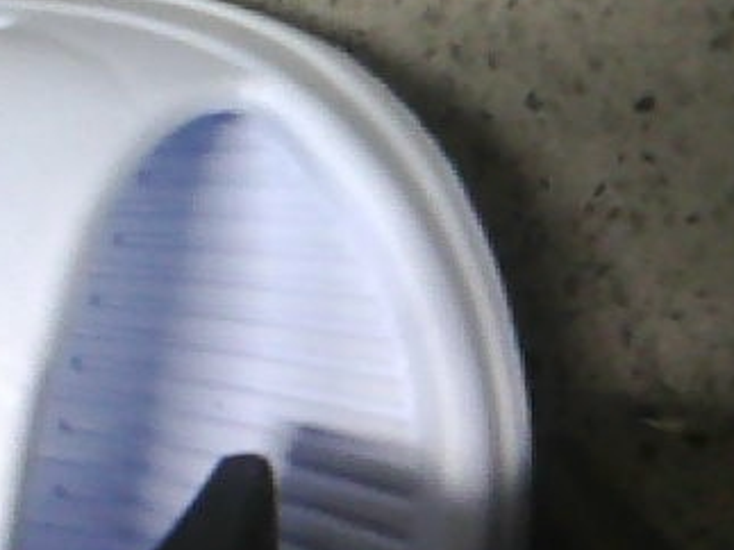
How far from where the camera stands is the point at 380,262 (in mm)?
121

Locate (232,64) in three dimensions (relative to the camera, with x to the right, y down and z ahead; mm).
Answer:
(-15, -23, 122)

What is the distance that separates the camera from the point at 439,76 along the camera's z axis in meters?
0.147

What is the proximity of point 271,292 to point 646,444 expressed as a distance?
0.048m

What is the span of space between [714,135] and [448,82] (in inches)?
1.38

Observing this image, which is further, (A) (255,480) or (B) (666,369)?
(B) (666,369)

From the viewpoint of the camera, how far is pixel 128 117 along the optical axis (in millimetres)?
117

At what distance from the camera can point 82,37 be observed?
0.412 ft

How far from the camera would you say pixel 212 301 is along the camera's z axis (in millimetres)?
128

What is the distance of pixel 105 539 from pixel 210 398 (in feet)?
0.060

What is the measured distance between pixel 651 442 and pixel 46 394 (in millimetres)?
69

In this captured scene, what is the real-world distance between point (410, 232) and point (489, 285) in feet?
0.034

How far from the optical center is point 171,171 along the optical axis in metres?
0.123

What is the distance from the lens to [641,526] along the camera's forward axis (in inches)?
3.70

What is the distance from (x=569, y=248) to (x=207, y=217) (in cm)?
4.5

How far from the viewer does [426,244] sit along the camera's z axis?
0.119m

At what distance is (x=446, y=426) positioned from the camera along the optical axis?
0.383ft

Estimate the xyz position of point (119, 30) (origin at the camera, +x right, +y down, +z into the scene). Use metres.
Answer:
(-0.028, -0.028, 0.127)

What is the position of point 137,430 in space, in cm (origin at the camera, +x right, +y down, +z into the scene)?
(-2.5, 1.7, 12.5)

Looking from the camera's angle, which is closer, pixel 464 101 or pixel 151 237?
pixel 151 237
